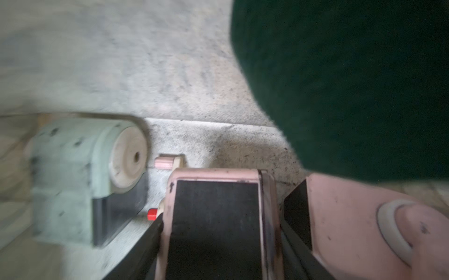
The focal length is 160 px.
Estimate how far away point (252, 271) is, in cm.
6.3
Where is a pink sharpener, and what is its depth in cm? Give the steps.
Position in the image: (216, 175)
Edge pixels: (162, 224), (279, 224)
Size in pixels = 279 − 162 = 117 px
True size ≈ 5.2 cm
Depth = focal length × true size / size in pixels = 160 × 5.2 / 117 = 7.1 cm
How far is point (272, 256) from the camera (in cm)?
6.6
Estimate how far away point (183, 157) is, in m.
0.146
